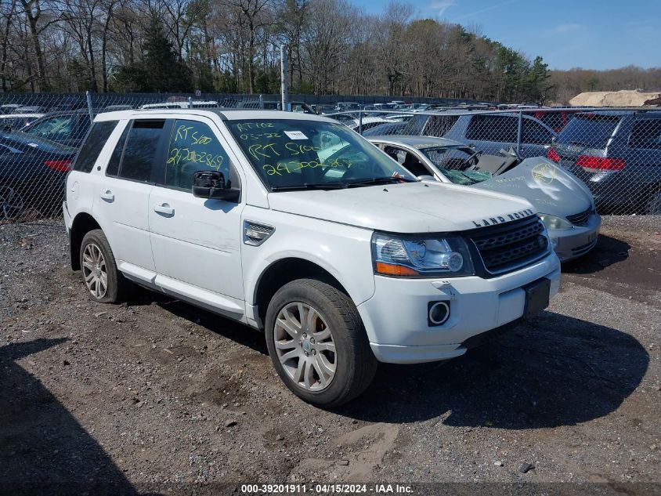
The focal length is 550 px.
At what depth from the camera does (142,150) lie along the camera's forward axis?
477 centimetres

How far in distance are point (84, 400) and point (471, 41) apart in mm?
82558

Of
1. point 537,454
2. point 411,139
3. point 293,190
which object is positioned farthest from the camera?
point 411,139

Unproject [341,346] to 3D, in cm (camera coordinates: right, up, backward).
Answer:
(6, -58, -321)

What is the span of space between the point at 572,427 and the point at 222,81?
192ft

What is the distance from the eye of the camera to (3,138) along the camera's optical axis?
917 cm

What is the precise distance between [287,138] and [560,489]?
2.98 meters

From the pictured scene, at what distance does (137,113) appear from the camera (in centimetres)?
506

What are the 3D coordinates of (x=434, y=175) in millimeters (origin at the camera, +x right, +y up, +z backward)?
(1260, 884, -6640)

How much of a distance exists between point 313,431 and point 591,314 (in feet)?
10.6

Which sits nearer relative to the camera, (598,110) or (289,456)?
(289,456)

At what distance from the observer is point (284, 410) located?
355 cm

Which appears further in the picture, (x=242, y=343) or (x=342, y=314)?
(x=242, y=343)

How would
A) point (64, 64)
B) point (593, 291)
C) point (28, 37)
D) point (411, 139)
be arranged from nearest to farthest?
point (593, 291) → point (411, 139) → point (28, 37) → point (64, 64)

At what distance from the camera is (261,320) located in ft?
12.6

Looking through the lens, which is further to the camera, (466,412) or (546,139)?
(546,139)

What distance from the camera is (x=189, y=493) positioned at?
2780 millimetres

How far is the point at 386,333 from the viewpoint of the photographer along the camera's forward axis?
307 cm

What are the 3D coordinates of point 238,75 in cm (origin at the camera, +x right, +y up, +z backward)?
(-967, 1809, -5744)

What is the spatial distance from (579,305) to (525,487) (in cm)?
310

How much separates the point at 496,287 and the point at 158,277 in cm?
276

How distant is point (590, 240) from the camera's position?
6.57 meters

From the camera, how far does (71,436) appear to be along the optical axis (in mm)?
3282
